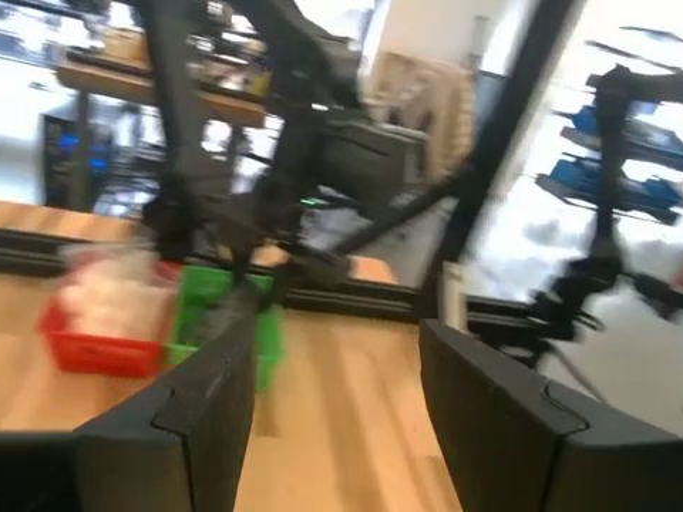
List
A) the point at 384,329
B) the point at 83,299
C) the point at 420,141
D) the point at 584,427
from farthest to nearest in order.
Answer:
the point at 420,141
the point at 384,329
the point at 83,299
the point at 584,427

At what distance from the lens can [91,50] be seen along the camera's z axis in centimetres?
179.8

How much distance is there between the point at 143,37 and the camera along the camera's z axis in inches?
19.31

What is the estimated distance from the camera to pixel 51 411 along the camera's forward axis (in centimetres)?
38.2

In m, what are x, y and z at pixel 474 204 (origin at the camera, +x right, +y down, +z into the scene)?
(0.167, -0.066, 0.602)

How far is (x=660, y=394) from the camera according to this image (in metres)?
2.338

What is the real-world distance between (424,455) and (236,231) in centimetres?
29.3

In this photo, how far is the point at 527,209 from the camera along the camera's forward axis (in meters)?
4.486

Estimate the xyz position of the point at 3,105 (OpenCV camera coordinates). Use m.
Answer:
(-2.661, -1.185, 3.397)

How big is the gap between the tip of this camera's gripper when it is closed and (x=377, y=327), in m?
0.552

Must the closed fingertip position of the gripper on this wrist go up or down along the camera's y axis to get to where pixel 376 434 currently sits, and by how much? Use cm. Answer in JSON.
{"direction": "down", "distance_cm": 16.4}

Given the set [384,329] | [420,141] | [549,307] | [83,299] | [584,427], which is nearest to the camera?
[584,427]

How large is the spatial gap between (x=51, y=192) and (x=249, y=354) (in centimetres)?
265.1

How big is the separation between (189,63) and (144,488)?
0.544m

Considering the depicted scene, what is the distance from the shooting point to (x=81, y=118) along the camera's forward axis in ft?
5.568

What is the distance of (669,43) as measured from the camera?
457.2 cm

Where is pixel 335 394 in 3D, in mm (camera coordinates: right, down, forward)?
(-8, 153, 509)

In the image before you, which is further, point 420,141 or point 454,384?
point 420,141

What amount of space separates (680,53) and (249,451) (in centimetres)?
570.0

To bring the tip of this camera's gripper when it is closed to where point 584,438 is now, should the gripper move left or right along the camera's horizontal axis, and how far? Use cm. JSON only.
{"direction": "right", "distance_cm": 2.9}

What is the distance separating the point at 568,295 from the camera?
738 millimetres

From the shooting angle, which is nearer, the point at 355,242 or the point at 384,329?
the point at 355,242

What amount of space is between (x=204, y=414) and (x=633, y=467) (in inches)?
2.00

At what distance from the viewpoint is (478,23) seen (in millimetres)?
4172

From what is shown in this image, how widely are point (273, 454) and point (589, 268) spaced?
1.798 ft

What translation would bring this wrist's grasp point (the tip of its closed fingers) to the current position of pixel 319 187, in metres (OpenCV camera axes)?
(-0.022, -0.085, 0.324)

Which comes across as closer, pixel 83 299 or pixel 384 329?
pixel 83 299
